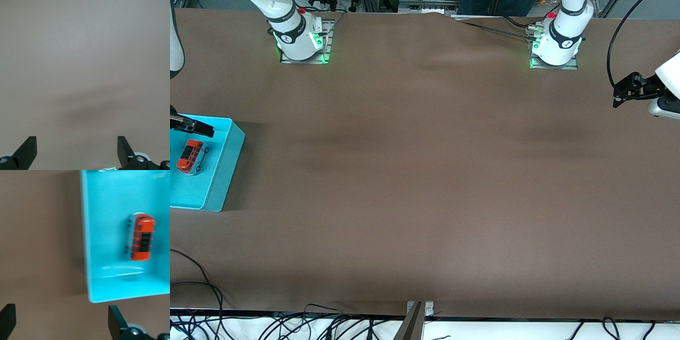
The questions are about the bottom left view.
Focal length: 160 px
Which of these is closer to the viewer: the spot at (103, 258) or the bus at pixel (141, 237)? The bus at pixel (141, 237)
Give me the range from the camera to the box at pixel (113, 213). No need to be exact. 421 mm
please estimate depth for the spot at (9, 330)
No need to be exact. 133 mm
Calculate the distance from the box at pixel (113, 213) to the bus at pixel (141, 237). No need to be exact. 95 mm
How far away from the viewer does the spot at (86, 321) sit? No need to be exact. 519 mm
